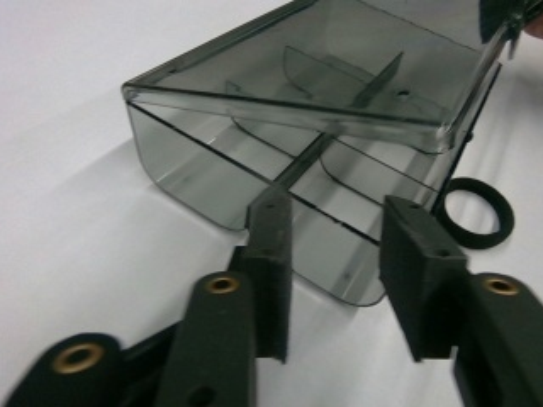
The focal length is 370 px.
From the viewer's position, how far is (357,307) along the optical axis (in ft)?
0.50

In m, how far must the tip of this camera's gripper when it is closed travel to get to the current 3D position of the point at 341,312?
0.05

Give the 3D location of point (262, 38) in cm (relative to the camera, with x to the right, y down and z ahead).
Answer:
(-0.5, -9.2, 20.6)

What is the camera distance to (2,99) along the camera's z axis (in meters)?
0.21

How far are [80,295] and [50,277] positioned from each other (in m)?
0.01

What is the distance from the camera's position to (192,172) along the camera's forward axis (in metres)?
0.15

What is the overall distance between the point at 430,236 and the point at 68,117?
0.655 feet

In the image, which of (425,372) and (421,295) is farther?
(425,372)

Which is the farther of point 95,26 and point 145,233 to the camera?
point 95,26

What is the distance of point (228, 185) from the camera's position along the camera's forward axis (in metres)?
0.14

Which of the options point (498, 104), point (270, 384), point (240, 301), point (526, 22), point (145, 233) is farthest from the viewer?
point (498, 104)

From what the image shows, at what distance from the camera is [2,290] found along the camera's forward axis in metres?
0.14

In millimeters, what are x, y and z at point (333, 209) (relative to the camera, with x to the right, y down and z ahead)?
(31, 3, 184)

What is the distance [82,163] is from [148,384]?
0.493 ft

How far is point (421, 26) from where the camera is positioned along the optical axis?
229mm

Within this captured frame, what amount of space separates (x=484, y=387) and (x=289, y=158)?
0.509 feet

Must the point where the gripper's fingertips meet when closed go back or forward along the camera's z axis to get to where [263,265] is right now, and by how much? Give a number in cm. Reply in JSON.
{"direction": "back", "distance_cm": 3.9}

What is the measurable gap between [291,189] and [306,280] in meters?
0.05

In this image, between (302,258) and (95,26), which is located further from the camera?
(95,26)

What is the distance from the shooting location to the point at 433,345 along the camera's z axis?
0.08 metres

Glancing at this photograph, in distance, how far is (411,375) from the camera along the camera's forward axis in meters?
0.14

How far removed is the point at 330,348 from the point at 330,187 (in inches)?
3.29

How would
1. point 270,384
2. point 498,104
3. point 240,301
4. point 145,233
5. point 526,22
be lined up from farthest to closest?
point 498,104 → point 526,22 → point 145,233 → point 270,384 → point 240,301

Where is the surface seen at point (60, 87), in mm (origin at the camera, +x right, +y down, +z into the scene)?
(-121, -67, 224)

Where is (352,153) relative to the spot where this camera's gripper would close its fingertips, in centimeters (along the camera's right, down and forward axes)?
(2.7, -3.7, 9.8)

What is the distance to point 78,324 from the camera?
138mm

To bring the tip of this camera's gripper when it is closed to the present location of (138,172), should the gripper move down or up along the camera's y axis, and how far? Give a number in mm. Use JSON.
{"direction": "up", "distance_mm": 23}
